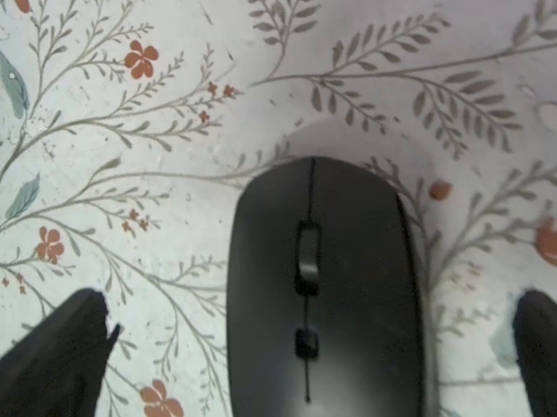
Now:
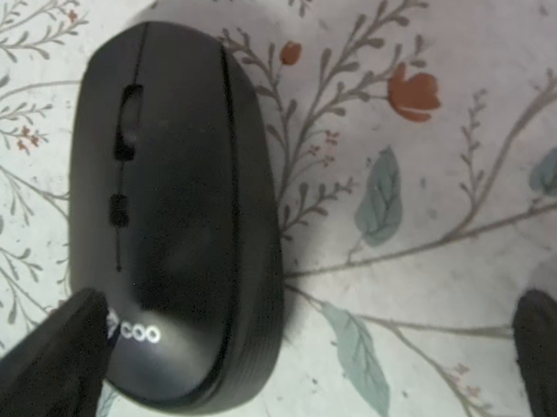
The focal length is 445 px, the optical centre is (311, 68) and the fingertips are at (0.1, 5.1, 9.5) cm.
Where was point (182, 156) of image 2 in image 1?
[365, 295]
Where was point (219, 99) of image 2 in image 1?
[399, 243]
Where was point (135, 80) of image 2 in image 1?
[310, 217]
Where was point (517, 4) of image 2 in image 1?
out of view
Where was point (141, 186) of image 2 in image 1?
[329, 323]
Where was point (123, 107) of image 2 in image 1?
[298, 242]
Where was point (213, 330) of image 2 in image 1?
out of view
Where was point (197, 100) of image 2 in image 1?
[377, 243]
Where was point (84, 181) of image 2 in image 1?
[256, 302]
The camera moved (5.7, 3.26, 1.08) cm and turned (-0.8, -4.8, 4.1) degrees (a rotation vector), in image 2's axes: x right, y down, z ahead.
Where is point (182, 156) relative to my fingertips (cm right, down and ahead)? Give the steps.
Match in image 1: (365, 295)
Lens distortion: small
With the camera's turn undone = (365, 295) rotated by (0.8, 4.8, -4.1) degrees = (419, 285)
Shift in x = 419 - 182 = 237 px
Pixels from centre = 419 - 311 = 108 px
Depth = (focal length · move right - pixels from centre · move ahead) / shift = (445 · 5.7 - 108 · 1.08) / 237 = (2536.5 - 116.64) / 237 = 2419.86 / 237 = 10.2 cm
Right of the camera = (x - centre x) · depth / focal length = (182 - 311) · 10.2 / 445 = -3.0 cm
Down from the camera = (y - centre y) · depth / focal length = (156 - 68) · 10.2 / 445 = 2.0 cm
From the fingertips = (right, down, depth) - fingertips = (-3.0, 2.0, 10.2) - (0.1, 5.1, 9.5) = (-3.1, -3.1, 0.7) cm
Between the fingers? no
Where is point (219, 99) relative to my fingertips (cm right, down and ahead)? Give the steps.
Match in image 1: (399, 243)
Lens distortion: small
With the camera's turn undone = (399, 243) rotated by (0.8, 4.8, -4.1) degrees = (450, 231)
Shift in x = 450 - 219 = 231 px
Pixels from centre = 450 - 311 = 139 px
Depth = (focal length · move right - pixels from centre · move ahead) / shift = (445 · 5.7 - 139 · 1.08) / 231 = (2536.5 - 150.12) / 231 = 2386.38 / 231 = 10.3 cm
Right of the camera = (x - centre x) · depth / focal length = (219 - 311) · 10.3 / 445 = -2.1 cm
Down from the camera = (y - centre y) · depth / focal length = (99 - 68) · 10.3 / 445 = 0.7 cm
From the fingertips = (right, down, depth) - fingertips = (-2.1, 0.7, 10.3) - (0.1, 5.1, 9.5) = (-2.2, -4.4, 0.8) cm
Between the fingers? no
